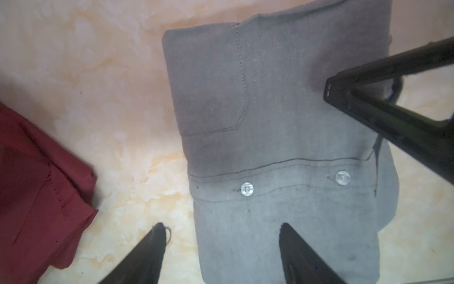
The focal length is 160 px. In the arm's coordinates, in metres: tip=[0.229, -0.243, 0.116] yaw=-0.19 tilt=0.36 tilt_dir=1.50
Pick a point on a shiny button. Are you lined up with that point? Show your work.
Shiny button: at (246, 186)
Going straight down, the gripper lands at: (222, 192)
Gap right in the picture ≈ 0.023 m
Gap up in the picture ≈ 0.006 m
Picture right, in the arm's axes = (cos(yaw), sin(yaw)) = (cos(-0.19), sin(-0.19)) = (0.982, -0.189)
Picture up, in the arm's axes = (-sin(yaw), cos(yaw)) = (0.189, 0.982)
Move = gap right × picture right + gap up × picture up = 0.023 × (0.982, -0.189) + 0.006 × (0.189, 0.982) = (0.024, 0.002) m
Target = tip + move = (0.229, -0.243) + (0.024, 0.002) = (0.253, -0.241) m
Distance to move = √(0.024² + 0.002²) = 0.024 m
Lined up (within 0.02 m)? 0.024 ≥ 0.02, so no
